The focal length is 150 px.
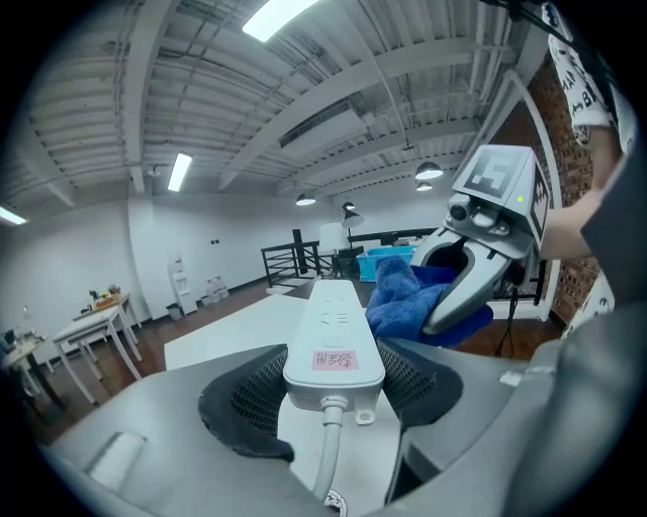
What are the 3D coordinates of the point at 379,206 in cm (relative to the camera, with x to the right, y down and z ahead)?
(176.9, -179.8, 480.6)

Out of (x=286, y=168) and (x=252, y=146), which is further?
(x=286, y=168)

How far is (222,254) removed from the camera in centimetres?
318.8

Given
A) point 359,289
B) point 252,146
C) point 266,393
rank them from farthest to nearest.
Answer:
point 252,146 → point 359,289 → point 266,393

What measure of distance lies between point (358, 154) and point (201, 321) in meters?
4.409

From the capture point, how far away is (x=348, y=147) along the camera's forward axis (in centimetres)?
296.5

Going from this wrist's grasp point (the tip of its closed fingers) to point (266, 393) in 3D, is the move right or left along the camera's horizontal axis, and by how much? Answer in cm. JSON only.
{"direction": "left", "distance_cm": 4.3}

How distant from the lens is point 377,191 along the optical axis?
4767mm

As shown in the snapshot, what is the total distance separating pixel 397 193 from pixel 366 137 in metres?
2.431

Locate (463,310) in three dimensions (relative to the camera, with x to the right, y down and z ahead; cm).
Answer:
(11.4, 4.2, 9.9)

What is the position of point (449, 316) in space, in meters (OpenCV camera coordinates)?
(0.102, 0.047, 0.103)

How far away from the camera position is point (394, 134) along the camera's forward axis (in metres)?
2.429

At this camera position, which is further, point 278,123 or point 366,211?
point 366,211

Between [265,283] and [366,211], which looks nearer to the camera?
[265,283]

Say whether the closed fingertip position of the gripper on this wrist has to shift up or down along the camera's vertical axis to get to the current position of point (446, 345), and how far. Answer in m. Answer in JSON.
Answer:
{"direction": "down", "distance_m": 0.033}

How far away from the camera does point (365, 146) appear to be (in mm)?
2788

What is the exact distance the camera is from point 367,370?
78 mm

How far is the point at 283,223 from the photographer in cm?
446.9

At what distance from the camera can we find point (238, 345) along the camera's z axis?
0.397 meters

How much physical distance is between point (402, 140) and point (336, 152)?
1497mm

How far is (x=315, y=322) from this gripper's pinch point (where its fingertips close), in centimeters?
1.8

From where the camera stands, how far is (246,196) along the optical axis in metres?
3.549

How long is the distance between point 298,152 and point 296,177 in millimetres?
1472

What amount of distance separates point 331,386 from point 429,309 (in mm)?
96

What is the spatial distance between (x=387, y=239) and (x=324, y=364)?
1.372m

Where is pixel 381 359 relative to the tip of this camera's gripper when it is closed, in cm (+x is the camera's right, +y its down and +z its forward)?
(3.1, 1.7, -1.7)

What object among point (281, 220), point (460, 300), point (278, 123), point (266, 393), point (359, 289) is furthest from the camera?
point (281, 220)
